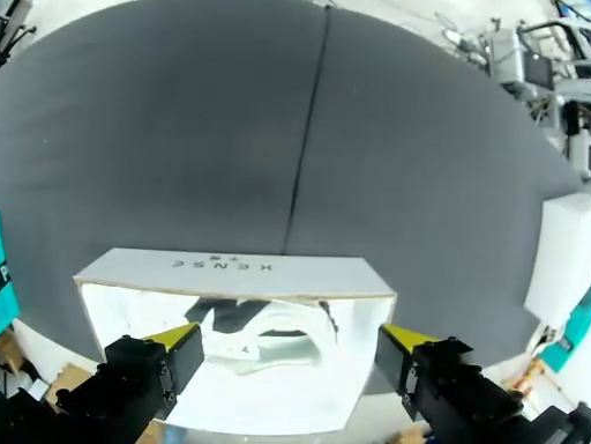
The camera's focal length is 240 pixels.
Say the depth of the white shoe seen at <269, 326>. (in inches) 9.8in.
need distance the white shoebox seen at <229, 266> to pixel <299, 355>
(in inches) 5.2in.
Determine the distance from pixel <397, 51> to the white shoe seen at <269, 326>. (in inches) 15.9in.
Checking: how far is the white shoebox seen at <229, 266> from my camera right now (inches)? 10.8in.
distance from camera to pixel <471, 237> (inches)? 13.7in.
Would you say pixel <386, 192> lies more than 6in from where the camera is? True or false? True.
